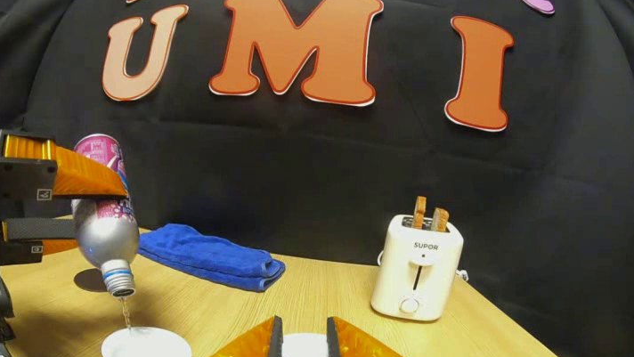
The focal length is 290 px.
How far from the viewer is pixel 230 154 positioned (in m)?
0.576

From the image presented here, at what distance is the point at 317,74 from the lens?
52.2 centimetres

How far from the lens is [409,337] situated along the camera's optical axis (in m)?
0.315

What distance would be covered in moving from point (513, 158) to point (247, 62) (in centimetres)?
59.3

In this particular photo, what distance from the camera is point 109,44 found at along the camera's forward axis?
562 mm

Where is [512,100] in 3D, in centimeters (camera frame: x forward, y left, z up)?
(45.4, -40.2, 18.9)

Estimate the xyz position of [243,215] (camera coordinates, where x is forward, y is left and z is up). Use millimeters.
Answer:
(604, 162, -91)

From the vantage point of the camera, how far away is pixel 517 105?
453 mm

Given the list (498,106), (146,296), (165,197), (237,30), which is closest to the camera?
(146,296)

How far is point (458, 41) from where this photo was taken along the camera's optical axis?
18.18 inches

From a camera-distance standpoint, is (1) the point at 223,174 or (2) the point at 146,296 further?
(1) the point at 223,174

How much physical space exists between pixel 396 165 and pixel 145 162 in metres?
0.580

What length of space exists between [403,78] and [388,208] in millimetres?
298

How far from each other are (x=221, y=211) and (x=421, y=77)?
0.534 metres

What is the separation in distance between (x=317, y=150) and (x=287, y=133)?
0.236 ft

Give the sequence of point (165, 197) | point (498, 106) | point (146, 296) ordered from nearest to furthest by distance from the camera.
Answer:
point (146, 296)
point (498, 106)
point (165, 197)

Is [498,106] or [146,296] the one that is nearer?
[146,296]

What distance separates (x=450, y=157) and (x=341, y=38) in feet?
1.120

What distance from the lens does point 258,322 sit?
0.344 metres

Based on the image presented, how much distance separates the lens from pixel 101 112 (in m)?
0.591

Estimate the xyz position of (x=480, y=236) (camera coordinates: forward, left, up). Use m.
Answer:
(0.521, -0.354, -0.134)

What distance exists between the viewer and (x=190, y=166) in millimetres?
591

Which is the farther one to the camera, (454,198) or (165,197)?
(165,197)
